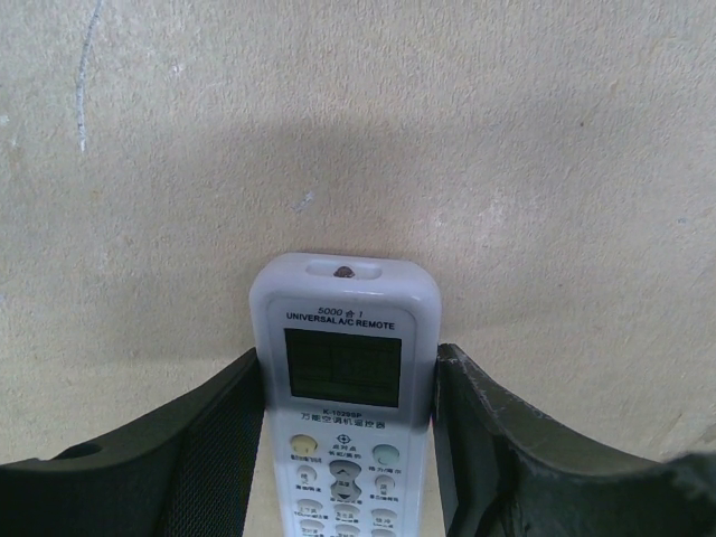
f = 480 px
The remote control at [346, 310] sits 3 centimetres from the gripper's fingertips.
